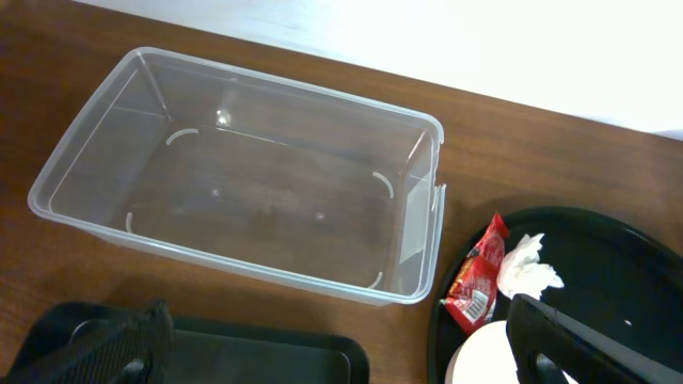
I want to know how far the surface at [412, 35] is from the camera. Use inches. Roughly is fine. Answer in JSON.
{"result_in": 18}
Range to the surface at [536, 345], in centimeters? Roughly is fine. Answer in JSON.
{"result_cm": 8}
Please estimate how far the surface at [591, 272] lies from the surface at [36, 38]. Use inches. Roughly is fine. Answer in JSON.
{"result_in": 29}
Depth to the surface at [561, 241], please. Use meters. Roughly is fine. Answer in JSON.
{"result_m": 0.41}
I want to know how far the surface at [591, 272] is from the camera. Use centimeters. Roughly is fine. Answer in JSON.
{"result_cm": 39}
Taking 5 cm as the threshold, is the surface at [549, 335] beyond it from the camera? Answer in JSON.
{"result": true}
